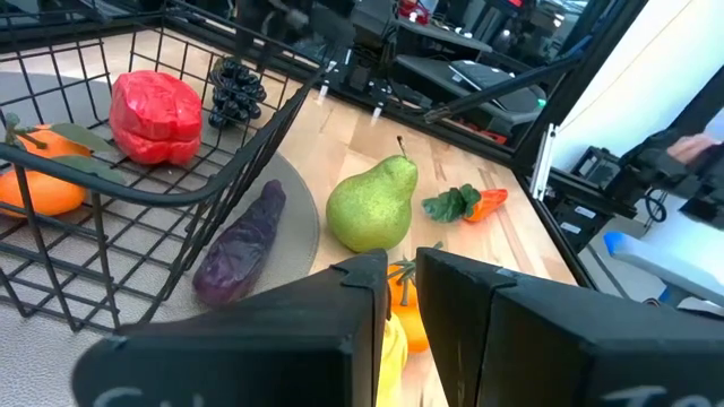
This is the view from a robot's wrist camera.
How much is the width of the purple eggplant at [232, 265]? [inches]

It measures about 1.3 in.

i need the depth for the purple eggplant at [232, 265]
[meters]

Depth: 0.232 m.

